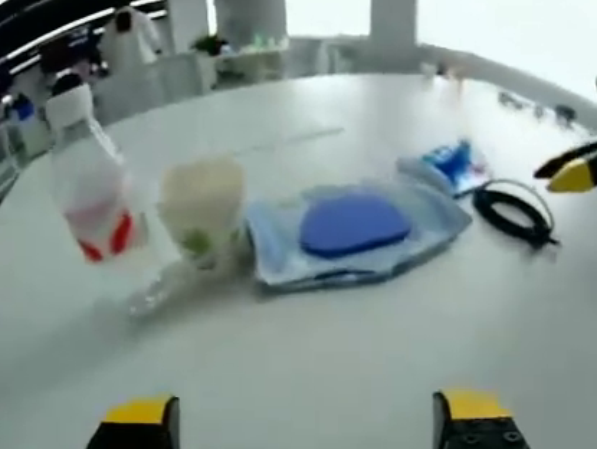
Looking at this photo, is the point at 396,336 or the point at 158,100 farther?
the point at 158,100

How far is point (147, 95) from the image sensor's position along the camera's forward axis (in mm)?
1093

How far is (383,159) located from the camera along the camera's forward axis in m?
0.437

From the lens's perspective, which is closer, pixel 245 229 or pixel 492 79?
pixel 245 229

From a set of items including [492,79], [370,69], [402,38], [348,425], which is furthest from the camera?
[370,69]

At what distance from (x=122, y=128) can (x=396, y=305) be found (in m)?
0.835

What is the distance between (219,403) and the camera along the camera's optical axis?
0.532 ft

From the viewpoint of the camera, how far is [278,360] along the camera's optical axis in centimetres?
18.8

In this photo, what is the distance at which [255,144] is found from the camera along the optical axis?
1.642ft

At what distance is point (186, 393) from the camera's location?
16.7 centimetres

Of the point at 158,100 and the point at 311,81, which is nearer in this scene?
the point at 311,81

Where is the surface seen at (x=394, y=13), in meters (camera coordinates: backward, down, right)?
(-2.354, -2.087, 0.910)

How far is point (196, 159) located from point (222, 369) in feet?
1.215

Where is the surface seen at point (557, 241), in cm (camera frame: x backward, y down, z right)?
(-27.0, 0.6, 31.0)

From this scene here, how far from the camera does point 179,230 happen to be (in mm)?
212

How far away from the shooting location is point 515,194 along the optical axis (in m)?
0.365

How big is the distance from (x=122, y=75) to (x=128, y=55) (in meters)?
1.366

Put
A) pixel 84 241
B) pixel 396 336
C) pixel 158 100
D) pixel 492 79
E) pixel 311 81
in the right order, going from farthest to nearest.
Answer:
pixel 492 79, pixel 158 100, pixel 311 81, pixel 396 336, pixel 84 241

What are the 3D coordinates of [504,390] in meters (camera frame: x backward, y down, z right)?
(-0.153, 0.108, 0.144)

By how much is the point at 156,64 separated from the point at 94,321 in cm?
121.4

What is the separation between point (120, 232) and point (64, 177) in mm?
55

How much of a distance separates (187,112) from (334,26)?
3181 mm

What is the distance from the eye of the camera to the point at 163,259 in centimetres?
27.5
